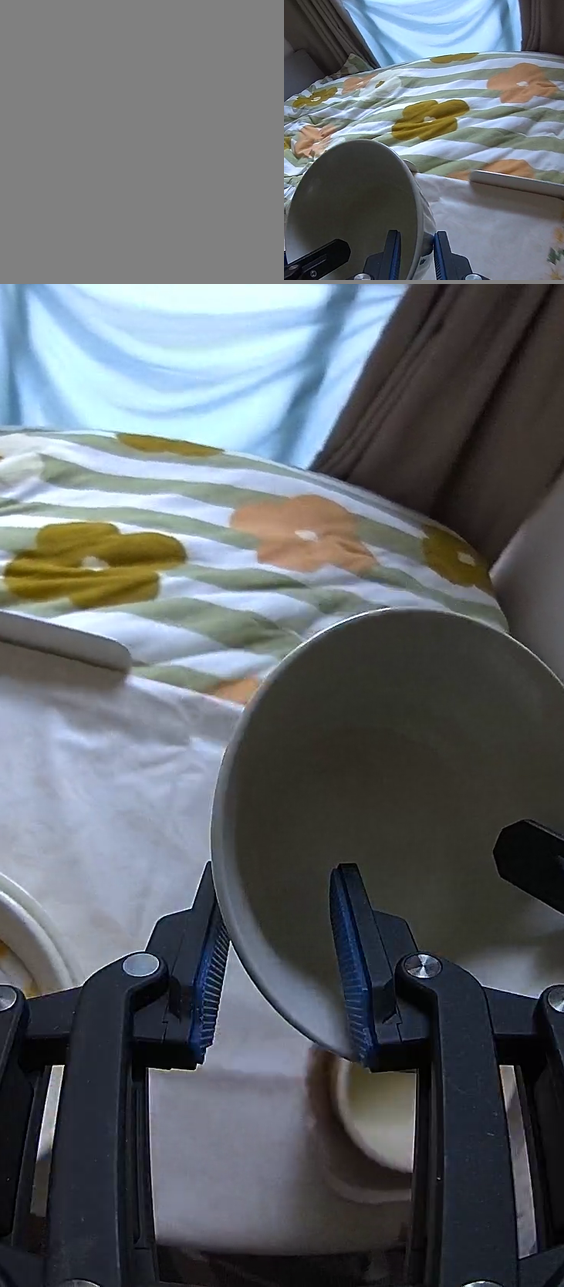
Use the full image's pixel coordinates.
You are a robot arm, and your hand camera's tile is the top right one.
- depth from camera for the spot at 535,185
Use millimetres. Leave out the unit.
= 277
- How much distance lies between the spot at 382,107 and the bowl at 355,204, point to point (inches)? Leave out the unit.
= 33.0
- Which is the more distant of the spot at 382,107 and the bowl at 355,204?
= spot at 382,107
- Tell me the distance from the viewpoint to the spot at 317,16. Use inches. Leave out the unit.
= 52.0
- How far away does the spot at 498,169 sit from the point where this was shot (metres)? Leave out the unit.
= 0.544
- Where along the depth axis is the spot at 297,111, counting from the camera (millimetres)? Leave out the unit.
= 1103
